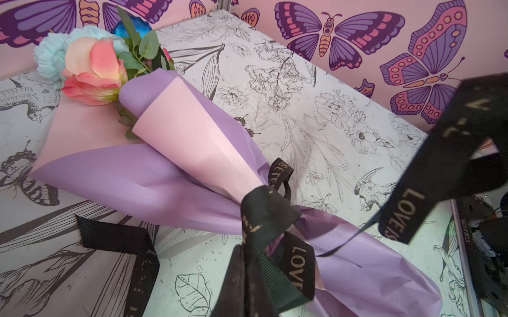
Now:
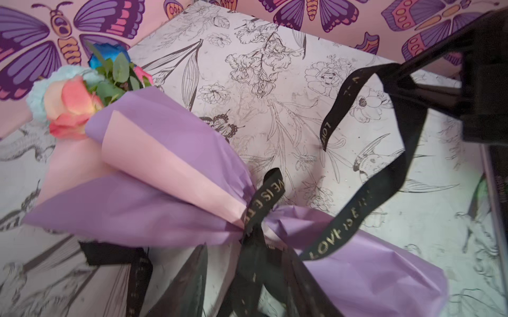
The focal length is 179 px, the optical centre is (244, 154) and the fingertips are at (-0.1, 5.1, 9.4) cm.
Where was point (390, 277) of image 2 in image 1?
[397, 281]
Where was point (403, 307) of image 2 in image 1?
[409, 308]
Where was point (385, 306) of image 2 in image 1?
[394, 307]
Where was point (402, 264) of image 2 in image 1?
[409, 269]
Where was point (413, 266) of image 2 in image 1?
[418, 272]
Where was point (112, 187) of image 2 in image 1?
[135, 158]
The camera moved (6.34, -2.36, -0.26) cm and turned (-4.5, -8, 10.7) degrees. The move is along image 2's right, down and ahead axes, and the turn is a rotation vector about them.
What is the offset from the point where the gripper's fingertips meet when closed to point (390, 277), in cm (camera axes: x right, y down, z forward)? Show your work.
In image 1: (397, 281)
Lens distortion: small
With the camera's turn undone = (397, 281) rotated by (4.5, 8, -10.7) degrees = (460, 243)
Parallax in x = 460 - 390 = 70 px
Pixels from centre = 460 - 244 = 216 px
Depth = (focal length * move right - pixels from centre * move ahead) / parallax = (179 * 6.34 - 216 * (-0.26)) / 70 = (1134.86 - (-56.16)) / 70 = 1191.02 / 70 = 17.0 cm
Right of the camera ≈ 14.0 cm
Down from the camera ≈ 11.0 cm
Offset = (right, down, depth) - fingertips = (14.0, 11.0, 17.0) - (-0.1, 5.1, 9.4) = (14.1, 5.9, 7.6) cm
Between the fingers? no
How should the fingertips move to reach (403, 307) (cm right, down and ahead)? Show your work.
In image 1: (409, 308)
Lens distortion: small
With the camera's turn undone = (409, 308) rotated by (4.5, 8, -10.7) degrees = (479, 270)
Parallax in x = 479 - 403 = 76 px
Pixels from centre = 479 - 244 = 235 px
Depth = (focal length * move right - pixels from centre * move ahead) / parallax = (179 * 6.34 - 235 * (-0.26)) / 76 = (1134.86 - (-61.1)) / 76 = 1195.96 / 76 = 15.7 cm
Right of the camera ≈ 14.1 cm
Down from the camera ≈ 12.6 cm
Offset = (right, down, depth) - fingertips = (14.1, 12.6, 15.7) - (-0.1, 5.1, 9.4) = (14.2, 7.5, 6.3) cm
Between the fingers? no
